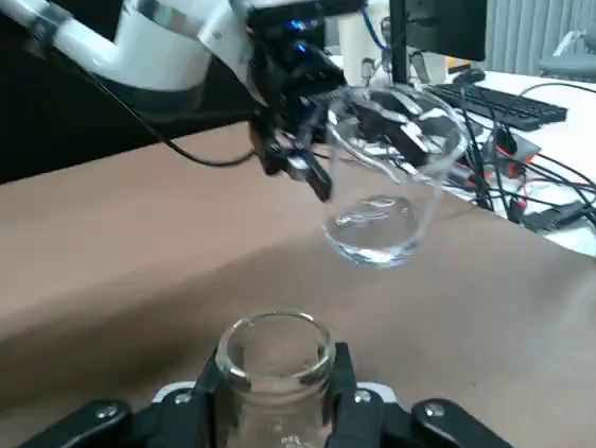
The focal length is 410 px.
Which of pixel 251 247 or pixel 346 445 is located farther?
pixel 251 247

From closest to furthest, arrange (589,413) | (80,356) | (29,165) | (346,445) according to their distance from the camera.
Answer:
(346,445)
(589,413)
(80,356)
(29,165)

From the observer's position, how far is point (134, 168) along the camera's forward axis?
40.51 inches

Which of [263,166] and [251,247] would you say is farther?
[251,247]

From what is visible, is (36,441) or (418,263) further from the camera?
(418,263)

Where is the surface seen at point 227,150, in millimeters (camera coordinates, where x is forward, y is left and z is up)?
(1040, 178, 186)

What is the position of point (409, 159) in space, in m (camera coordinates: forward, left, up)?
(0.301, -0.082, 0.047)

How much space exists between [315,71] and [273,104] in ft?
0.149

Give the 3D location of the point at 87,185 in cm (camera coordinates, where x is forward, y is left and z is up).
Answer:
(96.7, 49.3, 9.1)

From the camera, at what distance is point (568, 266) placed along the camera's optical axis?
0.451 m

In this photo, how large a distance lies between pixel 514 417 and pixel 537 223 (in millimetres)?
307

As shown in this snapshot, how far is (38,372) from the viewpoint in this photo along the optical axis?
437mm

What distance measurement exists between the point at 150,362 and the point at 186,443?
0.372m

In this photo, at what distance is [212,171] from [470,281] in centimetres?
62.4

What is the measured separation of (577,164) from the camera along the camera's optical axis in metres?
0.662

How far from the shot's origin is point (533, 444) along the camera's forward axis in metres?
0.291

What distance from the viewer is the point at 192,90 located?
0.388 m

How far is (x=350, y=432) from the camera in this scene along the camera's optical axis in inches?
3.57

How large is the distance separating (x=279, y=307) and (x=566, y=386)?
0.282 meters

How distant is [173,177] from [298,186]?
0.319 m

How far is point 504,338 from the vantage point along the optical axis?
38.0cm

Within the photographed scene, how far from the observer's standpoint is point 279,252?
576 mm

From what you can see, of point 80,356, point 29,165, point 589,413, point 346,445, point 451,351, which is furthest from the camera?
point 29,165
